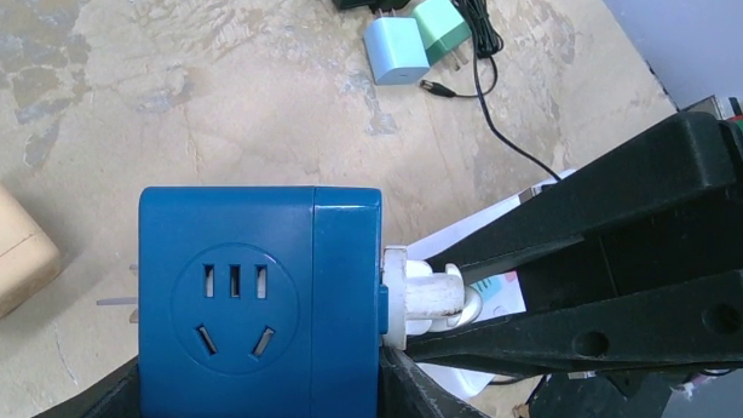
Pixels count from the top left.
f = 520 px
- Turning the picture a quarter turn counterclockwise, is the plug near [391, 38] then above or below the blue cube socket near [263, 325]?
- above
- Measured horizontally, which is nearer the left border of the photo: the plug or the blue cube socket?
- the blue cube socket
- If this were one lens of a stereo pair, which would show the smaller disparity between left and right images: the blue cube socket or the plug?
- the plug
- Would the blue cube socket lead if the plug and the blue cube socket got reeled in toward the camera together?
- yes
